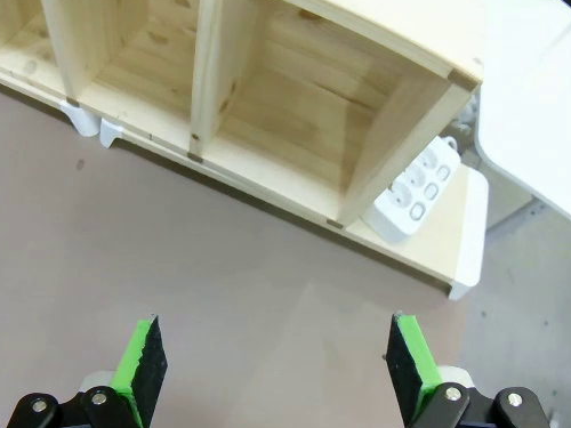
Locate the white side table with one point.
(551, 124)

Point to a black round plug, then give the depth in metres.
I'd need a view that shows the black round plug, and this one doesn't.

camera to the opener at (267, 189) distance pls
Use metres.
I'd need a view that shows the opener, and this one doesn't.

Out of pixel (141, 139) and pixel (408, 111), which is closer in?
pixel (408, 111)

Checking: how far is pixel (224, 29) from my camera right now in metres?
0.325 m

